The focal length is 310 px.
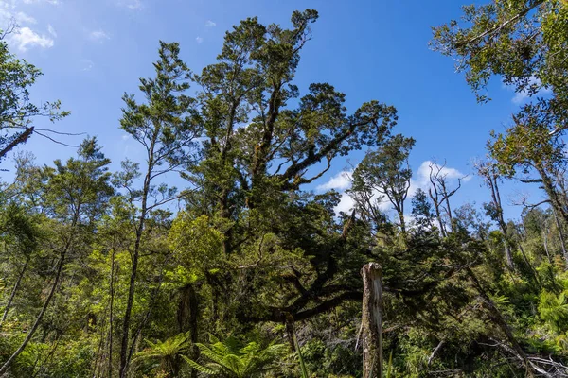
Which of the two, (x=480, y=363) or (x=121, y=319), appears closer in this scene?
(x=121, y=319)

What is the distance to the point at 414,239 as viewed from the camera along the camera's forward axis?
10.5m

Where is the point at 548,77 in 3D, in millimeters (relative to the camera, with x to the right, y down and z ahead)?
(3618, -1534, 4238)

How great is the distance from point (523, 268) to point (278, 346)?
18294 mm

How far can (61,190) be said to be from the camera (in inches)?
335

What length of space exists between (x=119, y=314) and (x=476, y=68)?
9529 millimetres

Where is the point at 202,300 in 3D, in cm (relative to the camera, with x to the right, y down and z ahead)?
(-232, 315, 877)

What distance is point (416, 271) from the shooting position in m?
9.12

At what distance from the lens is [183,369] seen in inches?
309

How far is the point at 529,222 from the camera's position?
1427 inches

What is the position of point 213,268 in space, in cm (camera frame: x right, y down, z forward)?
(-183, 208, 805)

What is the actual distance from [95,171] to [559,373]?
48.0 ft

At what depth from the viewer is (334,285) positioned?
9117mm

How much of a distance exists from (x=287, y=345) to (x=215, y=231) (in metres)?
3.21

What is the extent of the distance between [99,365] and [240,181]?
20.4 feet

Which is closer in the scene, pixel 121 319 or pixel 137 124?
pixel 137 124

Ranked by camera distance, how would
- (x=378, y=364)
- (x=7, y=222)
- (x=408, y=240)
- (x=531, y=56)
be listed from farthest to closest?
(x=408, y=240) → (x=7, y=222) → (x=531, y=56) → (x=378, y=364)

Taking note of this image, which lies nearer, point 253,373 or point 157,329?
point 253,373

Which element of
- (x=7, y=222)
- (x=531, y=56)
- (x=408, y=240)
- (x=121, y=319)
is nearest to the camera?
(x=531, y=56)

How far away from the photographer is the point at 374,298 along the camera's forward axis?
7.11 ft

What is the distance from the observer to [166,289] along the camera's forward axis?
26.7ft

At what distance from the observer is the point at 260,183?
8.72 meters

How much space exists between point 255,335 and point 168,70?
23.4 ft
